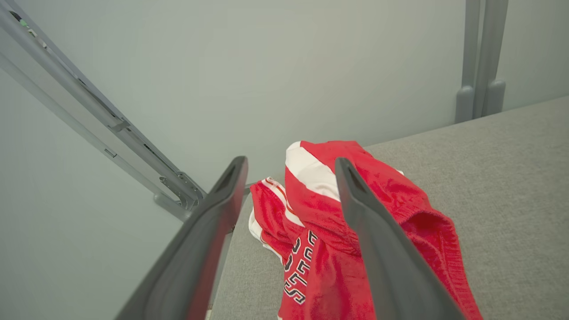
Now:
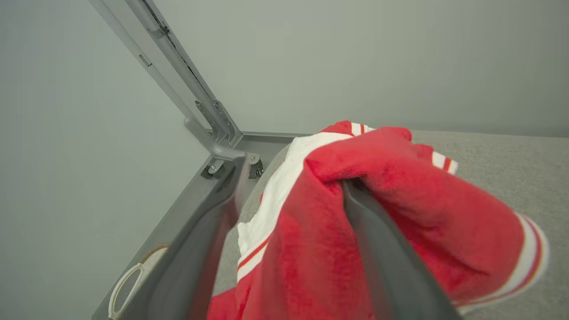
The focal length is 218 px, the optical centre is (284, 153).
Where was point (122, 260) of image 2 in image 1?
out of view
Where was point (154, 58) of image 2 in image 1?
[117, 149]
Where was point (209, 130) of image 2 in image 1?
[177, 201]
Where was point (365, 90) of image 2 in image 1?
[299, 135]
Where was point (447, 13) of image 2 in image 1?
[333, 76]
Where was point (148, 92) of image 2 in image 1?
[116, 179]
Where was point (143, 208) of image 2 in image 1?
[126, 293]
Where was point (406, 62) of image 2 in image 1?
[319, 111]
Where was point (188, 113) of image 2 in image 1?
[155, 189]
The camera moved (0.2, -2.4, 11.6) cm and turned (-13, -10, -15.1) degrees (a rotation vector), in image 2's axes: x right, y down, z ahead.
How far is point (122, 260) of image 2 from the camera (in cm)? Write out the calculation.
In image 1: out of view, so can't triangulate
Depth by eye ≈ 58.8 cm
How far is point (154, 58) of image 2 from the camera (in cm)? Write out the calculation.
In image 1: (117, 149)
Lens distortion: small
With the camera's turn undone = (117, 149) rotated by (13, 10, 15.1) degrees = (176, 65)
Parallax in x = 176 - 154 = 22 px
Pixels from centre = 176 - 284 = -108 px
Depth = (focal length · move right - pixels from centre · move ahead) / parallax = (218 · 0.2 - (-108) · 11.6) / 22 = (43.6 - (-1252.8)) / 22 = 1296.4 / 22 = 58.9 cm
